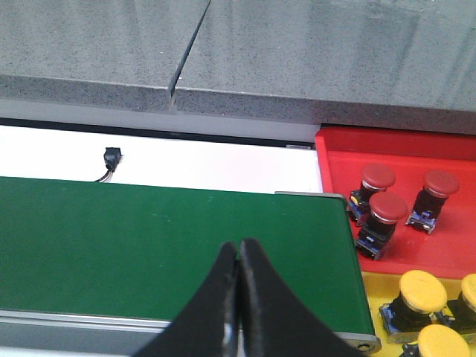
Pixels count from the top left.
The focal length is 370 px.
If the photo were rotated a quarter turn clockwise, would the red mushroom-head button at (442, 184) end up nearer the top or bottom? bottom
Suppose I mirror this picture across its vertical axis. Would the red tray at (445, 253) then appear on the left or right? left
